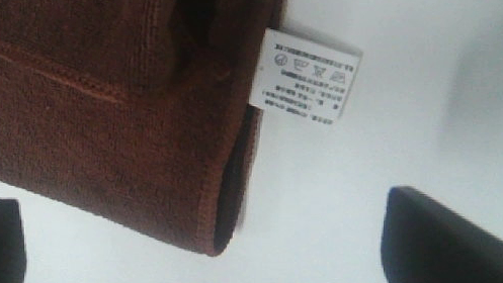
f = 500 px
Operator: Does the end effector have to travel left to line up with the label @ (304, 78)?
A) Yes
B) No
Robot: B
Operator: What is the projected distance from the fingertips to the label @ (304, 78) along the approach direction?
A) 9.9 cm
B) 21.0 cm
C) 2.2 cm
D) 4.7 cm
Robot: D
